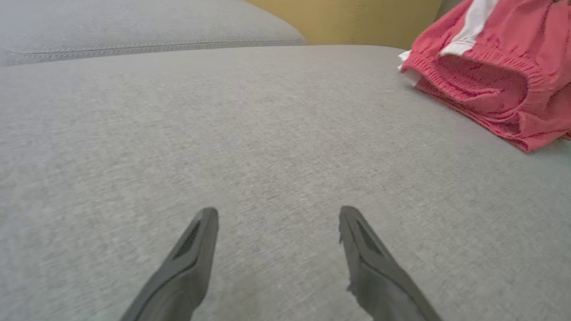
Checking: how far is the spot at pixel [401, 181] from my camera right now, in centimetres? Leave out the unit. 17.4
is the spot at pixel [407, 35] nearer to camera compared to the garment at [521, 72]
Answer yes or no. No.
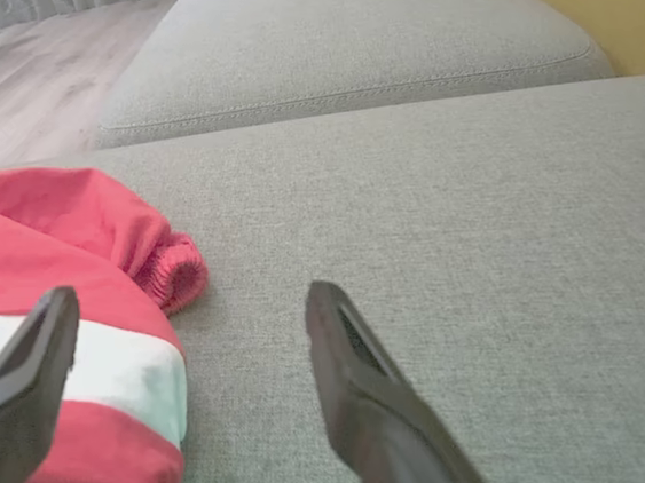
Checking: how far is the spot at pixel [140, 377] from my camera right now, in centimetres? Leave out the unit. 15.7
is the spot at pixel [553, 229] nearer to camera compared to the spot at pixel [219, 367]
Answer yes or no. No.
